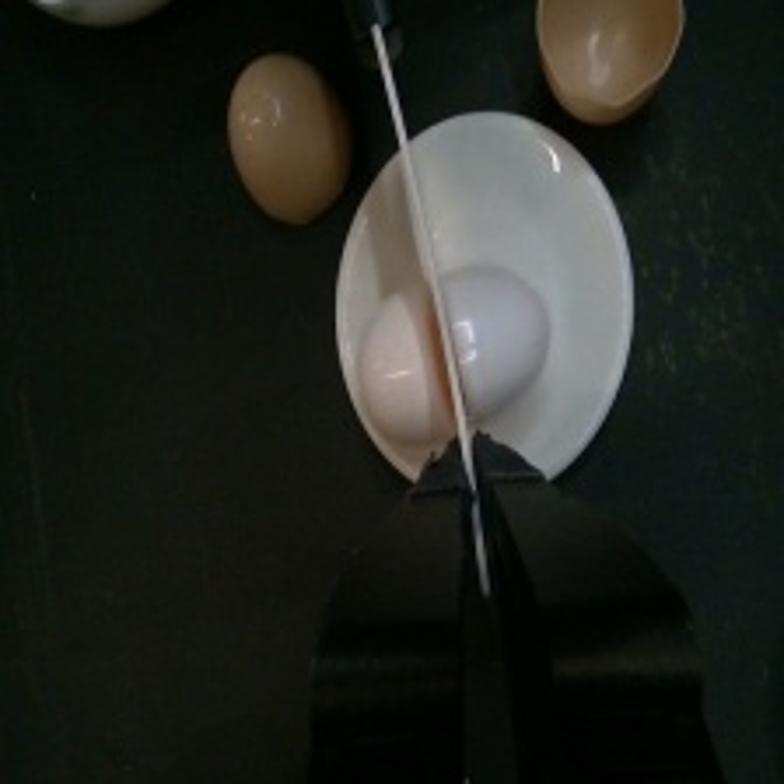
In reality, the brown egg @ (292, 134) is 4.0 cm wide.
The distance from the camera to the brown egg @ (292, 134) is 18.7 cm.
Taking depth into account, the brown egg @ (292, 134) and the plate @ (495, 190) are 7.1 cm apart.
